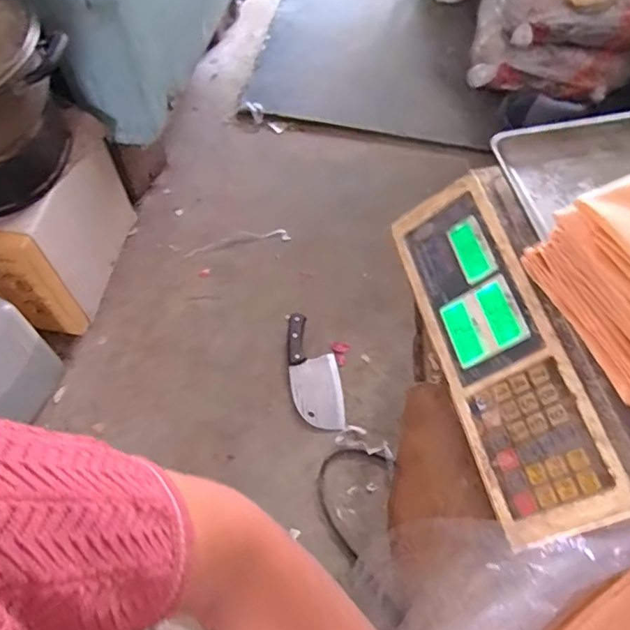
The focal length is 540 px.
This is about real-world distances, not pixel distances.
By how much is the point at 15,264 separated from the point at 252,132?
71.3 centimetres

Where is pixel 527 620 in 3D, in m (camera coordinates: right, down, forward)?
(0.154, 0.222, 0.368)

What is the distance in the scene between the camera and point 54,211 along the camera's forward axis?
35.18 inches

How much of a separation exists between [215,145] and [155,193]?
205 millimetres

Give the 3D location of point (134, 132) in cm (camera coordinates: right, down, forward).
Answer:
(-35.0, -34.7, 108.4)

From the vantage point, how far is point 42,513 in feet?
0.61

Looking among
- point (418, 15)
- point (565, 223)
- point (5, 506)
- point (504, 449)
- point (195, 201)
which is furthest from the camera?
point (418, 15)

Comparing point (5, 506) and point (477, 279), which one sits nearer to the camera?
point (5, 506)

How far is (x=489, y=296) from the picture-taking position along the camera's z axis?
1.565 ft

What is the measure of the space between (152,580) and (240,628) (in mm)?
100

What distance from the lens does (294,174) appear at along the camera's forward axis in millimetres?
1293

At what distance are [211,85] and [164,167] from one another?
0.997 feet

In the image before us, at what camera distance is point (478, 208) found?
0.51 metres

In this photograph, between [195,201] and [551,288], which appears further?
[195,201]

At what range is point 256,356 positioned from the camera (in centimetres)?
105.2

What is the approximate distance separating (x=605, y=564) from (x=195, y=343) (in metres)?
0.84

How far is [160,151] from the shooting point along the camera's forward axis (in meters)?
1.26

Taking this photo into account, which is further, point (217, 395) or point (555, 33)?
point (555, 33)

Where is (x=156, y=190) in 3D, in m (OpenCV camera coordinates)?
(-0.364, -0.278, 1.272)

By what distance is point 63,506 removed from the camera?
0.634 ft

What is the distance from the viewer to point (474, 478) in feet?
1.52

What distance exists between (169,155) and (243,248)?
0.31 metres

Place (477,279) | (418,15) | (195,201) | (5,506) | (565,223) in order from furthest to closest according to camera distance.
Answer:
(418,15), (195,201), (477,279), (565,223), (5,506)
